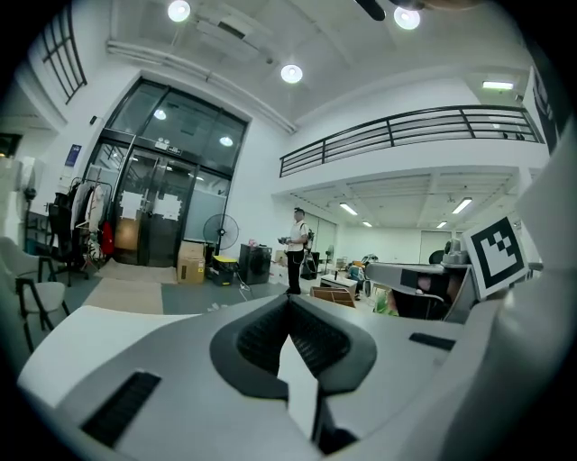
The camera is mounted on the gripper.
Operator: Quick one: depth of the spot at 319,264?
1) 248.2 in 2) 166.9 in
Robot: 1
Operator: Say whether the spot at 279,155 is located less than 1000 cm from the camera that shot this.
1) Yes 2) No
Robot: 1
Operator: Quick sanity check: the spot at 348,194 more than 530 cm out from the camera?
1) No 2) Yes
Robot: 1
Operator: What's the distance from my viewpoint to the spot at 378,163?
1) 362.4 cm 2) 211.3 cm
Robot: 2
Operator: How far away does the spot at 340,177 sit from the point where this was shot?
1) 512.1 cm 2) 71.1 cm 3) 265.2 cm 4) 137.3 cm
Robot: 3
